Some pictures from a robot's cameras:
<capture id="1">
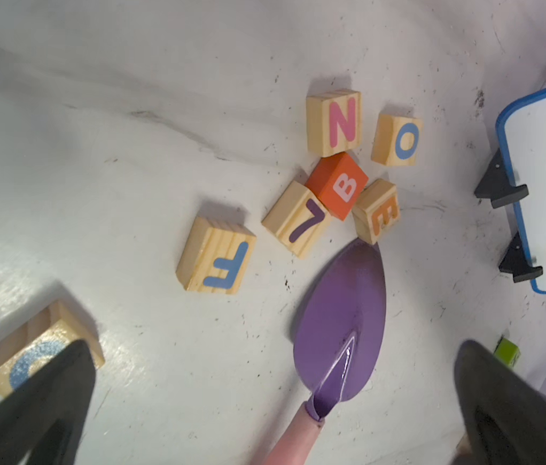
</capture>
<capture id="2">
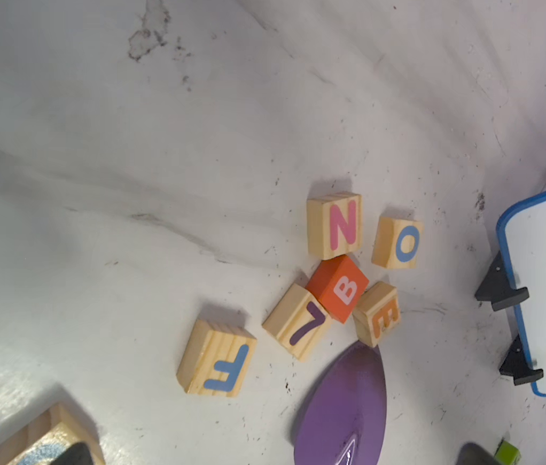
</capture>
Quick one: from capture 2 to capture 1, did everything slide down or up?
up
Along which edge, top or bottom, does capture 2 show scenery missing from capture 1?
top
